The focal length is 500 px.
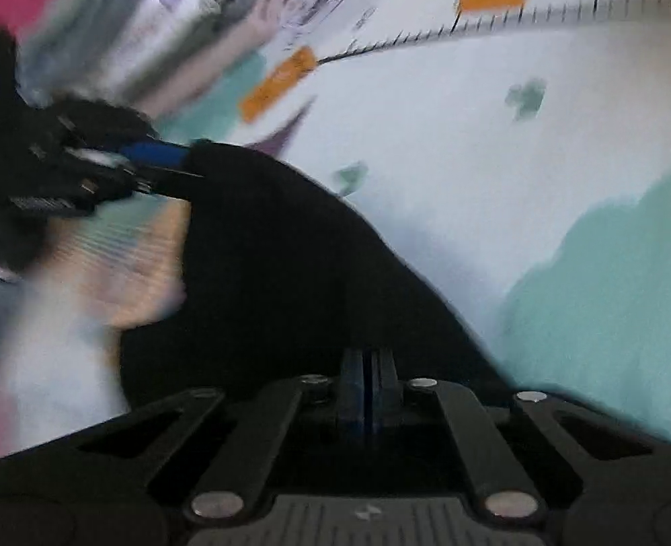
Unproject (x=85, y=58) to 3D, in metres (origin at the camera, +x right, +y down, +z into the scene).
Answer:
(-0.286, -0.234, 0.474)

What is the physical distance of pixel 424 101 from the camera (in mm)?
289

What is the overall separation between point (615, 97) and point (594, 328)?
119 millimetres

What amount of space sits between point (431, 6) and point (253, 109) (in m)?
0.184

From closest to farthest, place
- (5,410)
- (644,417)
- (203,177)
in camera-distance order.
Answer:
(644,417), (203,177), (5,410)

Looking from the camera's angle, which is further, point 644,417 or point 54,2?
point 54,2

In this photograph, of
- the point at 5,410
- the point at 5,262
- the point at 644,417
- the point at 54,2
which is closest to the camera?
the point at 644,417

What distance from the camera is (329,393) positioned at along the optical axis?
106 mm

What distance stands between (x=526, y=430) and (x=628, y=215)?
143mm

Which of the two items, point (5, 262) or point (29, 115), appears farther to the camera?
point (5, 262)

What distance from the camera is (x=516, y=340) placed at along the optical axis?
0.613 feet

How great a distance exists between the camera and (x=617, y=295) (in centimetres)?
16.7

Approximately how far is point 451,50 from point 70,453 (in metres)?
0.313

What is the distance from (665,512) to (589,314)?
137mm

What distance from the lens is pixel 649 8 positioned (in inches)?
8.27

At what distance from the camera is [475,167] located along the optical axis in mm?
241

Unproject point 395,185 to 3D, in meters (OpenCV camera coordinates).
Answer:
(0.033, -0.048, 0.271)

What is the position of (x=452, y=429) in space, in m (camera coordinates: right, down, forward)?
(0.018, 0.025, 0.074)

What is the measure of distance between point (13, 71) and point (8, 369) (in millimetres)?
469

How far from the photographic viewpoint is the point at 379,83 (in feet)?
1.077

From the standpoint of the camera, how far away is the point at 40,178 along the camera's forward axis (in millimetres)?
236

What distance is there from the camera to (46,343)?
1.651 feet

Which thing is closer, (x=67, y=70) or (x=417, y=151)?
(x=417, y=151)
